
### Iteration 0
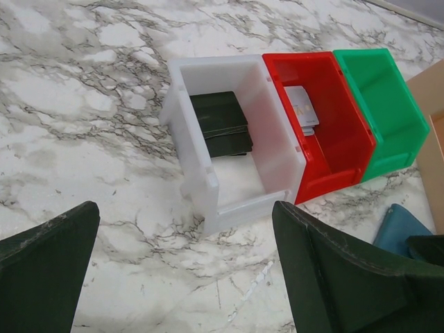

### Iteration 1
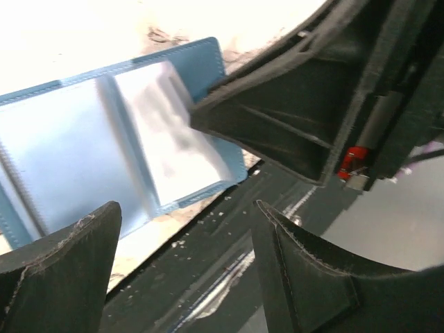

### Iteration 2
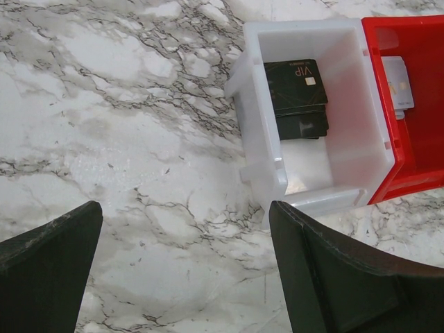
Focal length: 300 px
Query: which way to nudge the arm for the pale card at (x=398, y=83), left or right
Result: right
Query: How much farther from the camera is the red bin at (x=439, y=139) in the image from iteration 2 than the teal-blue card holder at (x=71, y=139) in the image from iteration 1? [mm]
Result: 166 millimetres
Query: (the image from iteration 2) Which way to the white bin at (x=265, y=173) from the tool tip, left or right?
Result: right
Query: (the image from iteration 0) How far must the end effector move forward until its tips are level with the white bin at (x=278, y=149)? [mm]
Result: about 159 millimetres
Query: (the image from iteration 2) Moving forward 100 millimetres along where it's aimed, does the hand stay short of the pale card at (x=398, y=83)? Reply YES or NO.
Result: YES
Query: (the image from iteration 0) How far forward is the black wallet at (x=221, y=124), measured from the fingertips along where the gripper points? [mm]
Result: about 204 millimetres
